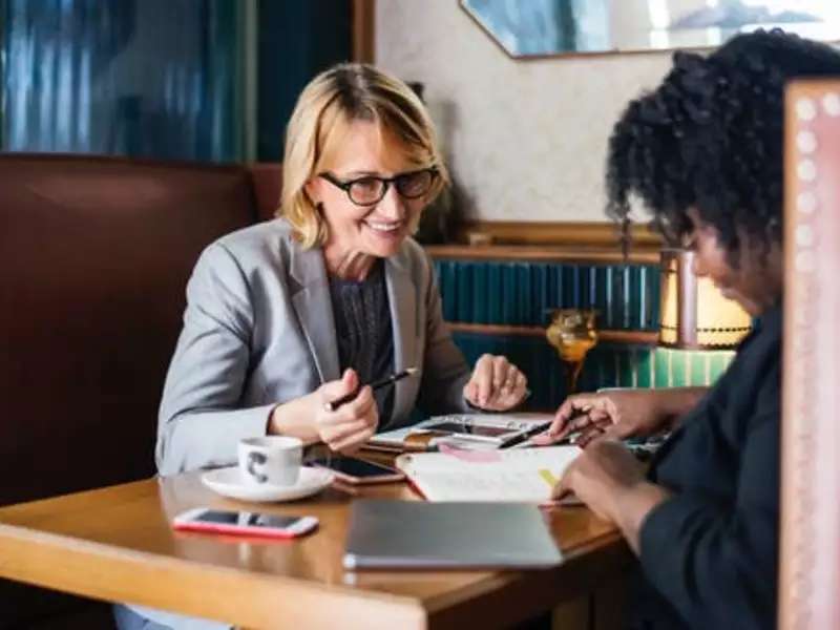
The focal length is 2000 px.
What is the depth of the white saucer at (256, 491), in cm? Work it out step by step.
Opposite edges: (200, 481), (334, 481)
True span parallel to the image plane ~ 14.7 cm
Apparent span = 334 - 200 = 134 px
Distance = focal length * true span / apparent span = 2000 * 14.7 / 134 = 219.4 cm
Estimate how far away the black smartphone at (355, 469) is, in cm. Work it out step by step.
Opposite edges: (307, 461), (401, 481)
True span parallel to the image plane ~ 11.2 cm
Apparent span = sqrt((401 - 307)**2 + (481 - 461)**2) = 96 px
Distance = focal length * true span / apparent span = 2000 * 11.2 / 96 = 233.3 cm
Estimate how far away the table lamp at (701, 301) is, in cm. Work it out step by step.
Opposite edges: (687, 250), (687, 348)
True span parallel to the image plane ~ 15.2 cm
Apparent span = 348 - 250 = 98 px
Distance = focal length * true span / apparent span = 2000 * 15.2 / 98 = 310.2 cm
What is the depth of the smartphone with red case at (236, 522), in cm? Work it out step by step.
Opposite edges: (173, 518), (315, 530)
True span parallel to the image plane ~ 14.6 cm
Apparent span = sqrt((315 - 173)**2 + (530 - 518)**2) = 143 px
Distance = focal length * true span / apparent span = 2000 * 14.6 / 143 = 204.2 cm
